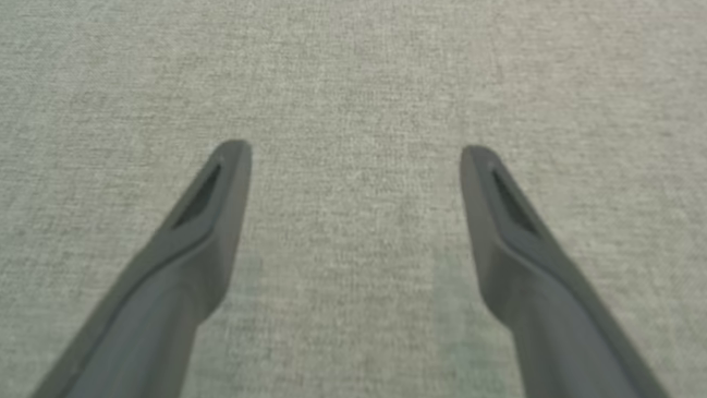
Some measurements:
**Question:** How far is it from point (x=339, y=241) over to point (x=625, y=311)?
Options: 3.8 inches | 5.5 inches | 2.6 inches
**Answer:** 2.6 inches

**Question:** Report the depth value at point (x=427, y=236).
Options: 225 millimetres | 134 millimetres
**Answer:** 134 millimetres

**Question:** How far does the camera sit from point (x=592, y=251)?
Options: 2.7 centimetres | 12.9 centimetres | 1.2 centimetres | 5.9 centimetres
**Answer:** 12.9 centimetres

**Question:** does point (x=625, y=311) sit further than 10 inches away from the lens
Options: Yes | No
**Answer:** No

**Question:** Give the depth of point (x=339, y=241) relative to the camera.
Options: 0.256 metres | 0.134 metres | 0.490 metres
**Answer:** 0.134 metres

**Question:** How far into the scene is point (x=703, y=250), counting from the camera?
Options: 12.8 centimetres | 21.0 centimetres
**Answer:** 12.8 centimetres

